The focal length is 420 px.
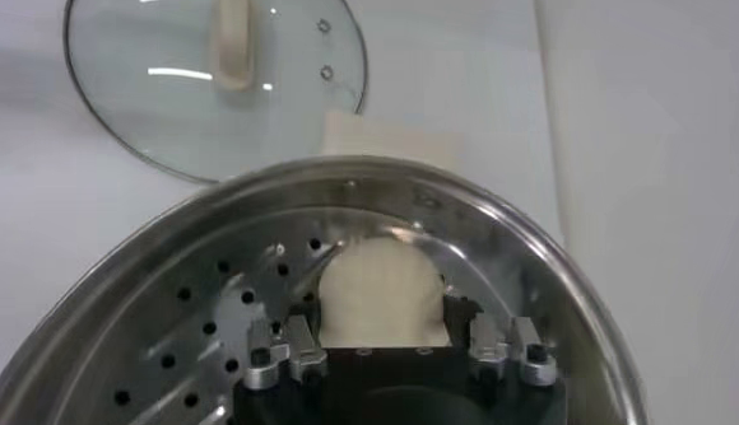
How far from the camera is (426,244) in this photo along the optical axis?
0.27 m

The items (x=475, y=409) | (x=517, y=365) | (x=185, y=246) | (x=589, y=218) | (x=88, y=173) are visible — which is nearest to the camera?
(x=475, y=409)

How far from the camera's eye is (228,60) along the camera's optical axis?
37.7cm

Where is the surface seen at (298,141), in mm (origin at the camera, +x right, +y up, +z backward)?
(-72, 71, -424)

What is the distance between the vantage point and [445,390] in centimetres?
14.4

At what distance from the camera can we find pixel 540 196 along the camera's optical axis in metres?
0.51

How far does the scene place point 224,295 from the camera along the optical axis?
23.1 centimetres

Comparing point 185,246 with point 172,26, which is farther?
point 172,26

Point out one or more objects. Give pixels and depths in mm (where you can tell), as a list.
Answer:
- perforated steel floor [185,341]: 218 mm
- baozi [381,289]

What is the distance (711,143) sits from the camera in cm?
38.1

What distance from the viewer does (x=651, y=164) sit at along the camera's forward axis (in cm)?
42.9

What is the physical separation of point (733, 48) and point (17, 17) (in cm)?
63.8

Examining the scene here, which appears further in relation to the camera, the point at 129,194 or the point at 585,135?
the point at 585,135

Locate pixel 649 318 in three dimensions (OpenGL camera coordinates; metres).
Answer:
(0.278, -0.106, -0.417)

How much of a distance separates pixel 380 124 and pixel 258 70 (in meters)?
0.14

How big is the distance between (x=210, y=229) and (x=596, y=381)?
0.23 m

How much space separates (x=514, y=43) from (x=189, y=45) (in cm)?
40.1

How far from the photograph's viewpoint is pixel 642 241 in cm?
43.1
